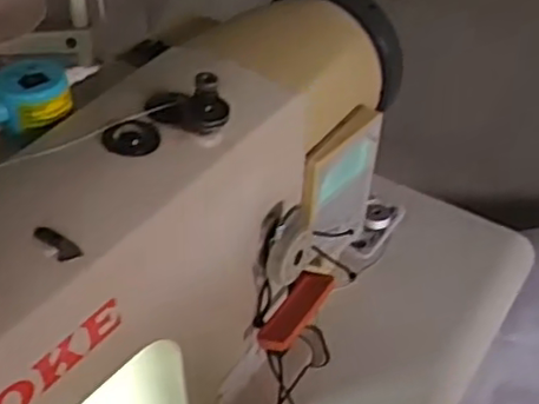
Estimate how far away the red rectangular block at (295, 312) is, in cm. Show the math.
Edge pixels: (325, 274), (267, 352)
Actual size ≈ 6.7 cm
Apparent size = √((325 - 267)² + (352 - 274)²) = 97 px
Focal length ≈ 750 px
Depth = focal length × actual size / apparent size = 750 × 6.7 / 97 = 51.8 cm
